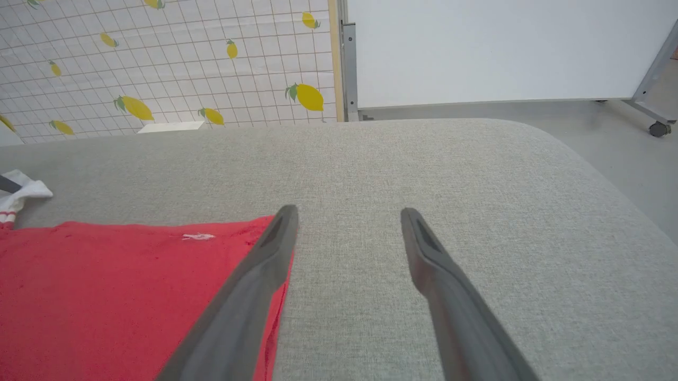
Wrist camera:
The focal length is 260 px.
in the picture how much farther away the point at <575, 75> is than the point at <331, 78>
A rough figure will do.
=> Around 159 millimeters deeper.
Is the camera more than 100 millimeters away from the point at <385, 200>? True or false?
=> True.
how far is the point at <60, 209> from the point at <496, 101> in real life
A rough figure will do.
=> That's roughly 1264 millimeters.
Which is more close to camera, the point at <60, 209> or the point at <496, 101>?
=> The point at <60, 209>, by the look of it.
